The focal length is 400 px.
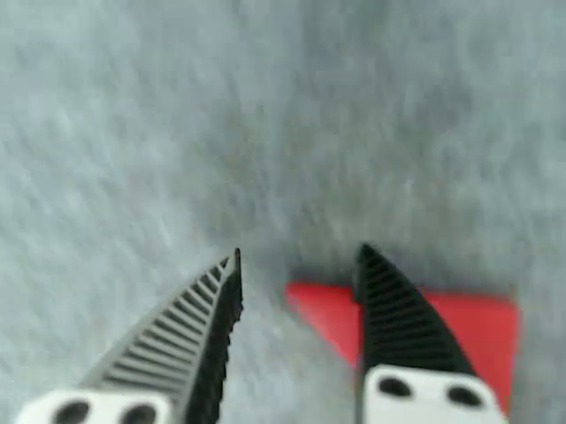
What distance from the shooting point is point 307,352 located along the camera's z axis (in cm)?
12.8

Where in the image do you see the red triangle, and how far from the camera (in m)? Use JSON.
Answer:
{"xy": [478, 323], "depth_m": 0.117}

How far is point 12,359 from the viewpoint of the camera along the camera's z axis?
0.447ft

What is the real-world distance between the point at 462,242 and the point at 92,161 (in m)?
0.114

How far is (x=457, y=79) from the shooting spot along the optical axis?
0.110 m

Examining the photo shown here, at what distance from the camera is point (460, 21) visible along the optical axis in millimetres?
107

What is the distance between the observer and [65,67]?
11.8 centimetres

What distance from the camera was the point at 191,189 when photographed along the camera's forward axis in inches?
4.78

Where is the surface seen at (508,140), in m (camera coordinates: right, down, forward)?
(0.063, -0.021, 0.111)

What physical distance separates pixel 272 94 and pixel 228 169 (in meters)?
0.025

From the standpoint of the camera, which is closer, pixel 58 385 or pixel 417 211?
pixel 417 211

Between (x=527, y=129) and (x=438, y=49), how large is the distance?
3.3cm

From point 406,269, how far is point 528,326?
4.1cm

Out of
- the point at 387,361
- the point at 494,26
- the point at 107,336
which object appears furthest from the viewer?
the point at 107,336

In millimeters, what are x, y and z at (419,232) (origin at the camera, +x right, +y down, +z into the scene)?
(41, 6, 118)

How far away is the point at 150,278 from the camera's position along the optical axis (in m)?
0.128

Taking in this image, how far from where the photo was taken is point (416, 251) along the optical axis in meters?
0.120

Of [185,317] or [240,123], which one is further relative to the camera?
[240,123]
